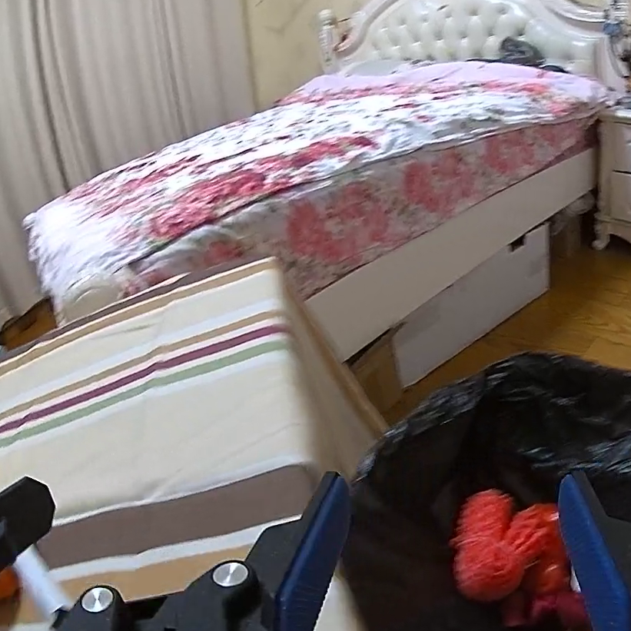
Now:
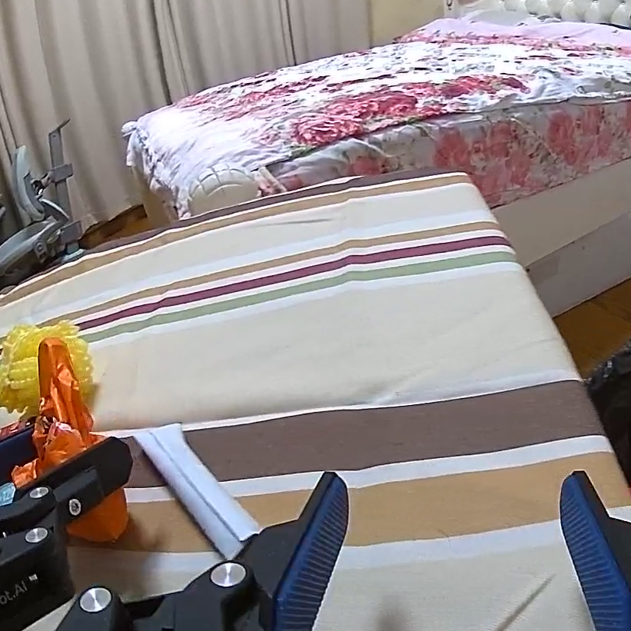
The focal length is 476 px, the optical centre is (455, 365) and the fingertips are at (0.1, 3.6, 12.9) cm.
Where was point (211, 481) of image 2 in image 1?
[41, 570]
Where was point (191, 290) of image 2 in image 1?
[47, 405]
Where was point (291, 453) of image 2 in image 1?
[94, 544]
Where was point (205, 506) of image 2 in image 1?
[36, 590]
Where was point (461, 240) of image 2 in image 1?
[244, 335]
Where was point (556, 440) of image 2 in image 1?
[273, 520]
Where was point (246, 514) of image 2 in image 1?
[65, 593]
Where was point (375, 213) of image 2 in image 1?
[185, 314]
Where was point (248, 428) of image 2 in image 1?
[70, 526]
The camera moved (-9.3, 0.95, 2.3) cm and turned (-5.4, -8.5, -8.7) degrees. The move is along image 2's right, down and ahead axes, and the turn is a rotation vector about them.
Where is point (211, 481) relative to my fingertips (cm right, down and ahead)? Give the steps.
Match in image 1: (41, 570)
Lens distortion: too large to triangulate
Estimated depth ≈ 15.3 cm
Right of the camera ≈ -8.9 cm
Down from the camera ≈ 4.2 cm
Offset = (right, down, depth) - fingertips = (-8.9, 4.2, 15.3) - (0.1, 3.6, 12.9) = (-9.0, 0.6, 2.4) cm
If I closed now, would that point be between the fingertips? no
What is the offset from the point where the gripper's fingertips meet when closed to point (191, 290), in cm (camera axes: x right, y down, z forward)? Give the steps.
Match in image 1: (47, 405)
Lens distortion: too large to triangulate
Estimated depth ≈ 28.1 cm
Right of the camera ≈ -17.7 cm
Down from the camera ≈ -5.0 cm
Offset = (right, down, depth) - fingertips = (-17.7, -5.0, 28.1) - (0.1, 3.6, 12.9) = (-17.8, -8.6, 15.2) cm
If I closed now, would that point be between the fingertips? no
